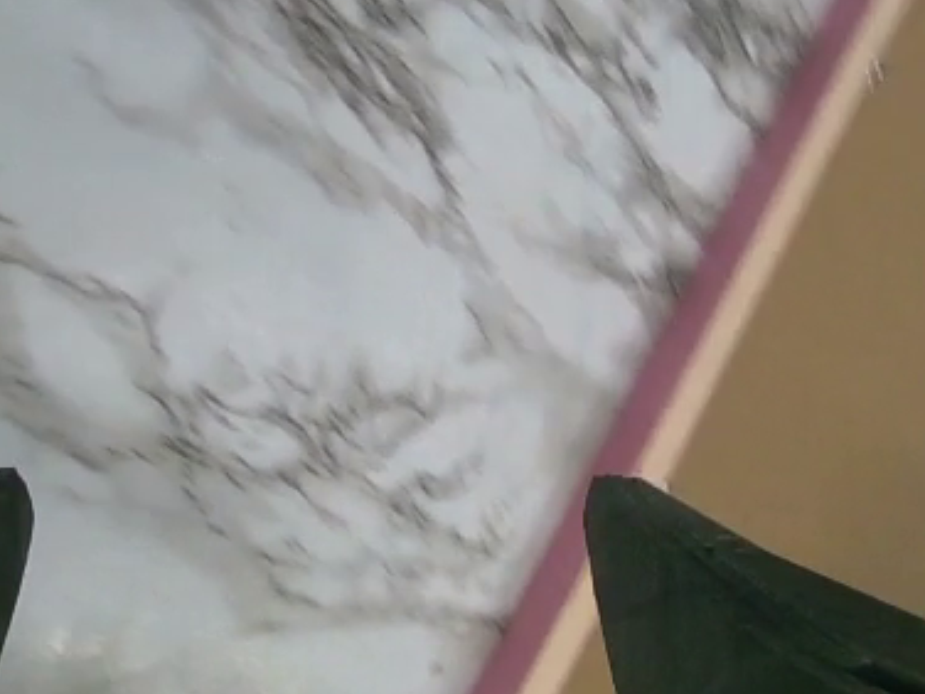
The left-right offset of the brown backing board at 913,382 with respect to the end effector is 24.8 cm to the right.
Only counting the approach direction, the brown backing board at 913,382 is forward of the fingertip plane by 18.2 cm.
